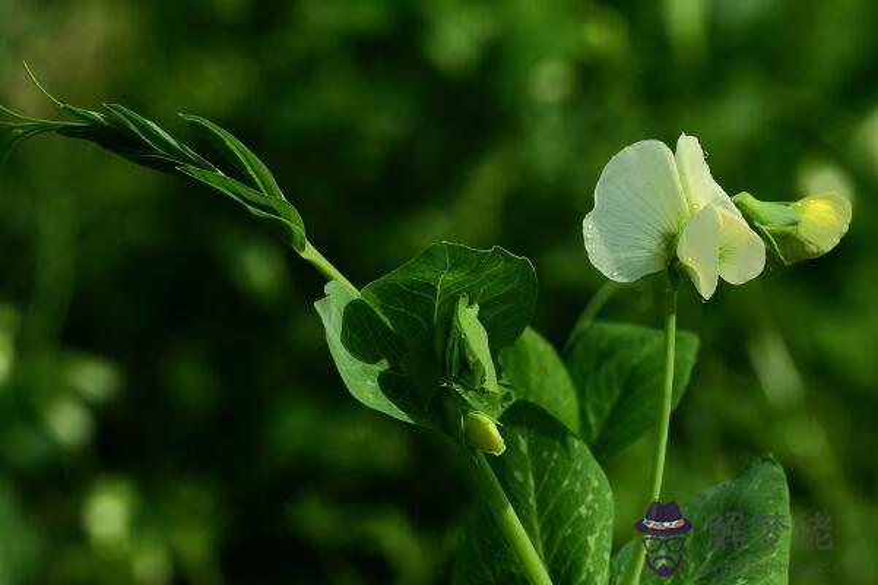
Operator: what is distance of the surface at (694, 223) to the camera
(Unit: millimetres) No need to be exact. Return JSON.
Robot: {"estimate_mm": 331}
Operator: Taking depth into account, what's the distance between the broad green leaf near (430, 316) and the large white petal near (636, 212)? (Unit: millimetres) No need to be exact. Return JSON.
Robot: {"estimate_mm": 42}
Operator: how about the slender stem near (666, 388), is it farther than 500 mm from the camera
Return JSON.
Robot: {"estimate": false}
Operator: Let me check the distance from the small green bud near (798, 224) to the white pea flower near (669, 220). (Unit: millimetres) No need to be exact. Return JSON.
Robot: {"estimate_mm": 24}
Operator: How far away from the viewer does the white pea flower near (669, 220) sit? (Unit: millimetres) No need to be exact. Return JSON.
Robot: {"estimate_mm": 342}
Operator: What's the range from the camera to the large white petal near (636, 212)? (Unit: millimetres) No need to be exact. Return JSON.
Robot: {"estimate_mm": 338}
Operator: I'm checking: the small green bud near (798, 224) further than 200 mm from the camera? Return JSON.
Robot: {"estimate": true}
